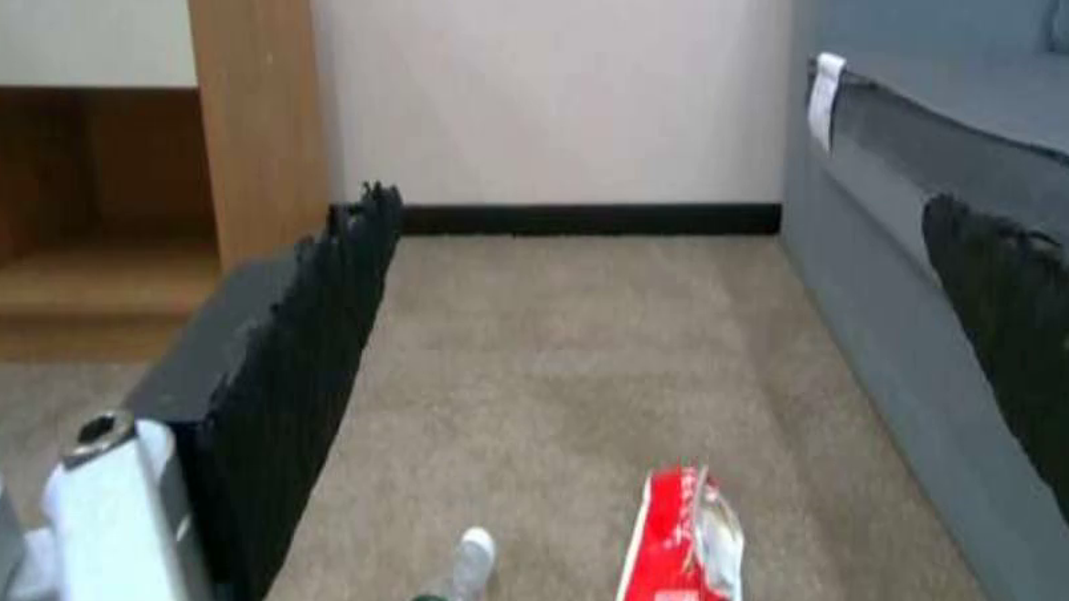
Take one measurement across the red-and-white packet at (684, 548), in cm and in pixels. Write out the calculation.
Real size ≈ 10.6 cm
Opposite edges: (628, 547), (744, 550)
Size in the image = √((744 - 628)² + (550 - 547)²) = 116 px
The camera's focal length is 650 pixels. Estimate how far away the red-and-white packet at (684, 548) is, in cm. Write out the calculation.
Depth = focal length × real size / size in the image = 650 × 10.6 / 116 = 59.4 cm
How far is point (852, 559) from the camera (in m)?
0.604
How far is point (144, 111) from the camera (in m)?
1.077
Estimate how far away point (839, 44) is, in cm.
102.2
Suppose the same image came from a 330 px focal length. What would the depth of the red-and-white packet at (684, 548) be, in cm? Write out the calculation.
Depth = focal length × real size / size in the image = 330 × 10.6 / 116 = 30.2 cm
